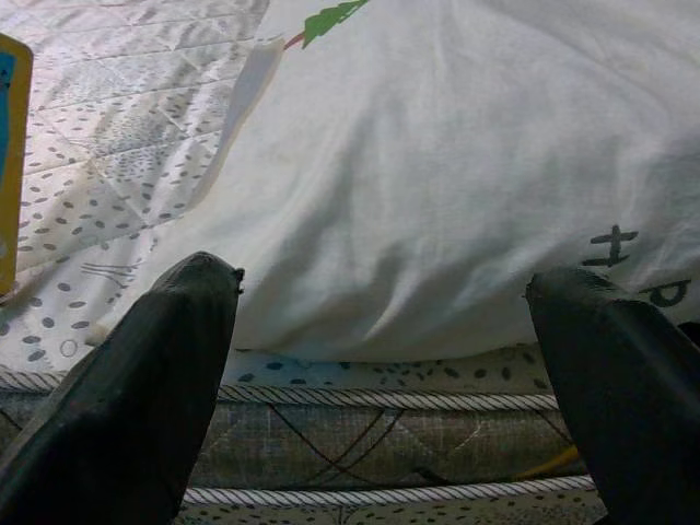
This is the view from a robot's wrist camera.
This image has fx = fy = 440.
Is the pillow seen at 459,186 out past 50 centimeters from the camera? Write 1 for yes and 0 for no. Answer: 0
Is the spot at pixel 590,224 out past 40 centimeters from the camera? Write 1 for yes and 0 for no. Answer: 0
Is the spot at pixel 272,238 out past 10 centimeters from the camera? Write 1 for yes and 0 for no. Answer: 1
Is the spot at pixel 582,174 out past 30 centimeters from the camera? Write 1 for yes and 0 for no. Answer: 0
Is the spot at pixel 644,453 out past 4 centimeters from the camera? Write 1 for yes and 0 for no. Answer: 1
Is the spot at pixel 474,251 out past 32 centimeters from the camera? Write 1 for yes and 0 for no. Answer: 0
